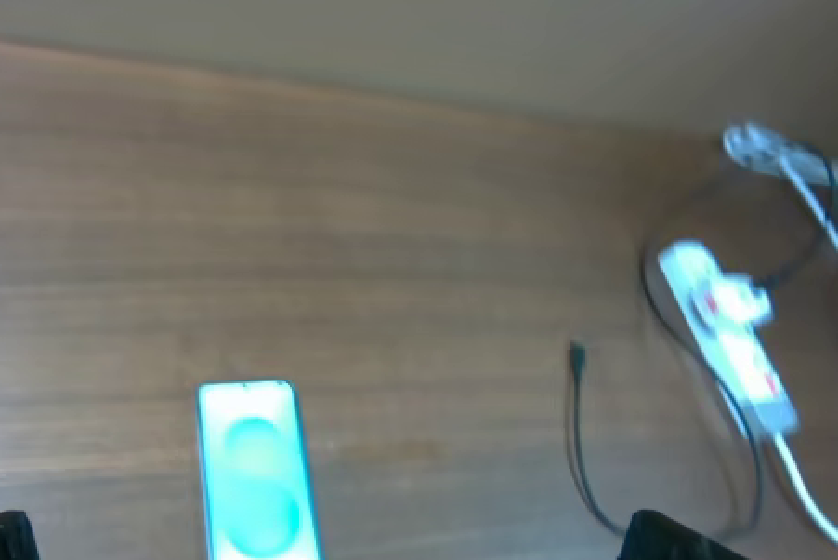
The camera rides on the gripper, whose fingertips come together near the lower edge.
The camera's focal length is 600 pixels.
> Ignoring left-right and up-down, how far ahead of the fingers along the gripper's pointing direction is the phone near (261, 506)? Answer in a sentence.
The gripper's remaining advance to be level with the phone near (261, 506) is 0.234 m.
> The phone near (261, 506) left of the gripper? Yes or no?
Yes
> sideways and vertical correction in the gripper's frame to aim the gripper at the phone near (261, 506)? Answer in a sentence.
It's 0.048 m to the left and 0.208 m down in the gripper's frame.
